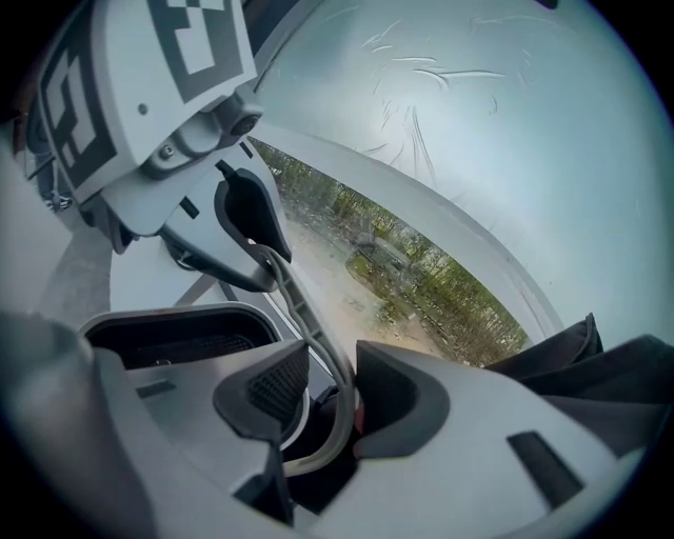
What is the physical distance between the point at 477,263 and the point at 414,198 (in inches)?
4.23

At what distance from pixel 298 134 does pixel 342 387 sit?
14.66 inches

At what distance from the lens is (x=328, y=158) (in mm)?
225

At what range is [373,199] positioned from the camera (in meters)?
0.202

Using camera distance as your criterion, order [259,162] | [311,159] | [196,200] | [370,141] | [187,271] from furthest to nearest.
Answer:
[187,271] > [311,159] > [370,141] > [259,162] > [196,200]

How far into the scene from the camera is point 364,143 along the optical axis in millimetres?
189

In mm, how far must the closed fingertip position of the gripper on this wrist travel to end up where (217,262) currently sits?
86

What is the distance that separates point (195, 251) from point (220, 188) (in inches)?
1.56

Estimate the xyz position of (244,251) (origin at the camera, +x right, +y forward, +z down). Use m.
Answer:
(-0.059, 0.093, -0.009)

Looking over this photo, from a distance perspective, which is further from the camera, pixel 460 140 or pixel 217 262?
pixel 460 140

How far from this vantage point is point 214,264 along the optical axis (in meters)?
0.076

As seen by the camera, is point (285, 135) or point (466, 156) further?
point (285, 135)

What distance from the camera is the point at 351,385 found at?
88 mm

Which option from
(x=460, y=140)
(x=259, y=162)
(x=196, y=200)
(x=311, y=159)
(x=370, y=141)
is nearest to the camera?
(x=196, y=200)

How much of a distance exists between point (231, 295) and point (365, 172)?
0.397m

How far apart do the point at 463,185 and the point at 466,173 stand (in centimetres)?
1.5

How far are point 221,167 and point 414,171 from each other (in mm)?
194

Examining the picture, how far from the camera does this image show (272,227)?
0.134m

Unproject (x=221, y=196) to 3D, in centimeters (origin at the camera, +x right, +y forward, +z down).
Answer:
(-6.8, 7.8, -4.0)

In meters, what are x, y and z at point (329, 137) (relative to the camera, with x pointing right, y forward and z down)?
(-0.012, 0.216, -0.205)

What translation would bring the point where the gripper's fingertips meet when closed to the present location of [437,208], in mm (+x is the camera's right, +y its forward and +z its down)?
(124, 55, -118)

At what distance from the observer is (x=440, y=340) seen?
1026mm

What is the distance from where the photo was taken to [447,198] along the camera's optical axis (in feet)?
0.502

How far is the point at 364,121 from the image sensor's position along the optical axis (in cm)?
17.9

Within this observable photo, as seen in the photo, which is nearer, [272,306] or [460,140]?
[460,140]

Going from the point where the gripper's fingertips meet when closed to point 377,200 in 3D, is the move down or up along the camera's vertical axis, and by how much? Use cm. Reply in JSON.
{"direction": "up", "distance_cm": 13.9}

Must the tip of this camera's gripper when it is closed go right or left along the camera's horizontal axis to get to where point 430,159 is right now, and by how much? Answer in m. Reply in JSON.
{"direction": "right", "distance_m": 0.117}
